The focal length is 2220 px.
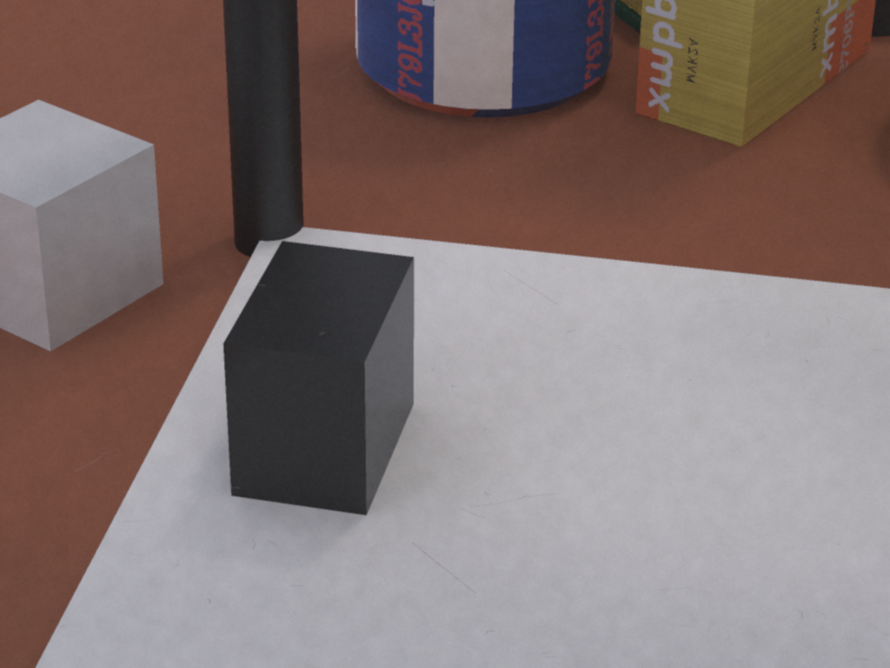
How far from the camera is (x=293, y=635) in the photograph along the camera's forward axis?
499 mm

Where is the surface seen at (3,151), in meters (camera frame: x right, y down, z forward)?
(-0.121, -0.050, 0.610)

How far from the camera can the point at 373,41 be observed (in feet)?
2.397

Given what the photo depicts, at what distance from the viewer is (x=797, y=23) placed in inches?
28.20

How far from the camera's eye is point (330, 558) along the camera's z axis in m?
0.523

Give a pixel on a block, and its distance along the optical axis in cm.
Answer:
(320, 377), 51.8 cm

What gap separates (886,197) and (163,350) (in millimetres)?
232

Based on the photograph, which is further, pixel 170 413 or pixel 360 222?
pixel 360 222

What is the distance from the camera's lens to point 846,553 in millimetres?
526

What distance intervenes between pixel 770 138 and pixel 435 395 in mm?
192

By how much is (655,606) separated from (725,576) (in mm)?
21

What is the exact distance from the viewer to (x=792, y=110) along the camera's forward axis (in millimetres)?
735

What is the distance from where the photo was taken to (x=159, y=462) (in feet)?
1.820

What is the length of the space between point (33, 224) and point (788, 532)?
0.700 ft

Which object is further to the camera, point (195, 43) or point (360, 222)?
point (195, 43)

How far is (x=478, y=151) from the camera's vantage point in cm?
70.9

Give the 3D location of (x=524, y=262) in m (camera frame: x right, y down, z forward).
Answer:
(0.023, -0.021, 0.639)

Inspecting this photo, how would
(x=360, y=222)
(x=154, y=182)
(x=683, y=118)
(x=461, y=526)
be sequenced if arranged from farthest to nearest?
(x=683, y=118), (x=360, y=222), (x=154, y=182), (x=461, y=526)
